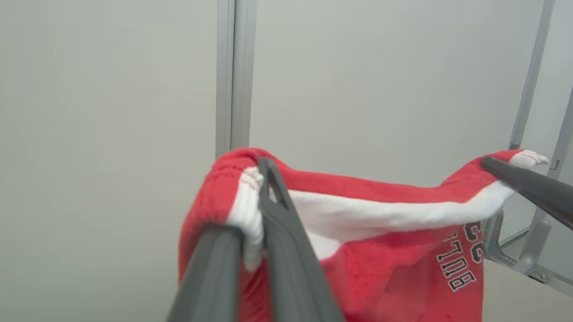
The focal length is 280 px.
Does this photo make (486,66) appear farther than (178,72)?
Yes

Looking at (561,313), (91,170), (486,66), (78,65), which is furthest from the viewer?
(486,66)

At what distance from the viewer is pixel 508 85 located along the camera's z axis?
933 mm

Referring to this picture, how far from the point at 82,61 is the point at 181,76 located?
138 mm

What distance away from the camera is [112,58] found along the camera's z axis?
376 millimetres

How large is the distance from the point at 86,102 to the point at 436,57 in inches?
30.18

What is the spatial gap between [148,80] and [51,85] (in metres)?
0.128

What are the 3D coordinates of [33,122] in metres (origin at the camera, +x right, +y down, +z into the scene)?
(-0.348, -0.052, 0.347)

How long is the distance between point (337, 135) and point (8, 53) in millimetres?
572

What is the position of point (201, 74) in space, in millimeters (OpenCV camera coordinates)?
(-139, -143, 445)

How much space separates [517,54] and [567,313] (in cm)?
79.0

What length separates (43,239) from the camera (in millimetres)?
393

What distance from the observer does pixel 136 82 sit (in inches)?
15.75

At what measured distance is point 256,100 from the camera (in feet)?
1.676

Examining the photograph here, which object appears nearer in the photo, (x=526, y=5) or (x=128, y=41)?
(x=128, y=41)

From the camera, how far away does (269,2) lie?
0.471 metres

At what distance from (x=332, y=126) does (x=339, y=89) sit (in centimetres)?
7.8

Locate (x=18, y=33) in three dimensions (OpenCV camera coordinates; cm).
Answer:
(-34.5, -16.5, 31.2)

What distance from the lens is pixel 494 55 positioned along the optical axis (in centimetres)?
84.6

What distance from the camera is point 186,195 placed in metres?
0.491

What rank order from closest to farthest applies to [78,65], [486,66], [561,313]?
[78,65] → [561,313] → [486,66]

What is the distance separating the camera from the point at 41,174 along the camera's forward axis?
0.369m
